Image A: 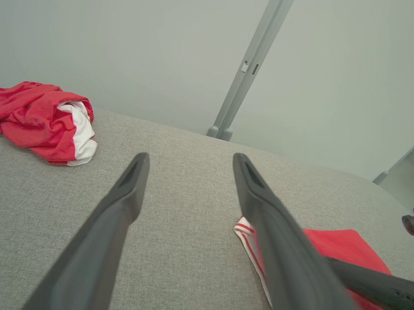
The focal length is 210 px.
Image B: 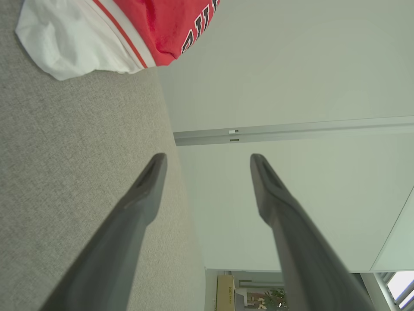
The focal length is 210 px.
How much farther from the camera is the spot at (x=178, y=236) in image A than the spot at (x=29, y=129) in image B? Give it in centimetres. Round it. 11 centimetres
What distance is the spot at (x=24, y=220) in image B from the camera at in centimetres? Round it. 13 centimetres
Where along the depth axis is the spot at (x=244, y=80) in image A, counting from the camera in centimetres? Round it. 70 centimetres
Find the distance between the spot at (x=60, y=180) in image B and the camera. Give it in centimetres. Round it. 16 centimetres
